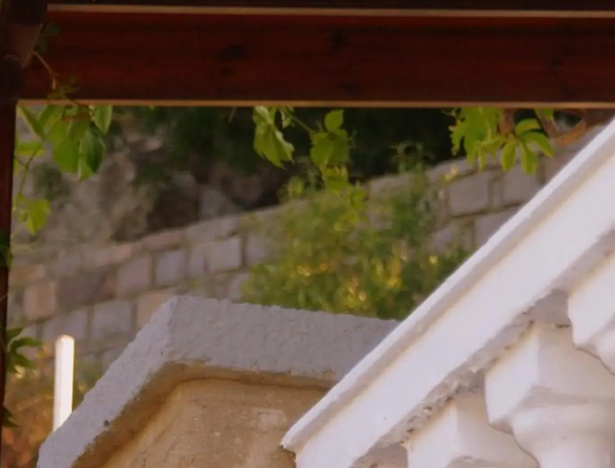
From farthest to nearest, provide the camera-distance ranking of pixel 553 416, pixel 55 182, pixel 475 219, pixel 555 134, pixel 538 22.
pixel 55 182 → pixel 475 219 → pixel 555 134 → pixel 538 22 → pixel 553 416

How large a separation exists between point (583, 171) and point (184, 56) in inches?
262

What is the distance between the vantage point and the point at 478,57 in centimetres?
972

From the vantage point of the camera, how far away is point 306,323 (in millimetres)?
3847

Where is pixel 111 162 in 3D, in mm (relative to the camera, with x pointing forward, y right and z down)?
(28761, -1269, -465)

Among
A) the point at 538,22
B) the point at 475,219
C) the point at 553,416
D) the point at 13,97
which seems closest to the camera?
the point at 553,416

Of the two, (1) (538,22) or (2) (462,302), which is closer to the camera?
(2) (462,302)

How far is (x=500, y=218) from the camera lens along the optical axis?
22.7 metres

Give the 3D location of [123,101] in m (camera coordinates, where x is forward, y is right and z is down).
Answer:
(9.64, -0.40, -0.29)

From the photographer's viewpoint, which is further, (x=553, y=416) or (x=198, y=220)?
(x=198, y=220)

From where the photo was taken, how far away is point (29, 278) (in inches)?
1083

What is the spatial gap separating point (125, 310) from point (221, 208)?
7.01ft

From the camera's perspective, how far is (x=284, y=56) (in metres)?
9.57

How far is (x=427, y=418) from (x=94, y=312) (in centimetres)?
2309

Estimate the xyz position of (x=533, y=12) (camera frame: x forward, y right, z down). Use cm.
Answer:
(902, 46, -45)

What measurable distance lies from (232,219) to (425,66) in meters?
15.5

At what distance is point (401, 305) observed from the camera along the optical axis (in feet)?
71.8

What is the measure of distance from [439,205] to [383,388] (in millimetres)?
20102

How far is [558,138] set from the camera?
1148 centimetres

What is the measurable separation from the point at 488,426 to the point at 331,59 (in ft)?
21.0

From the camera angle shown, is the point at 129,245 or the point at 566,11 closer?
the point at 566,11

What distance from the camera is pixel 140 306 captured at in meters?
25.8

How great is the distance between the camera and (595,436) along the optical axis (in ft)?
9.92
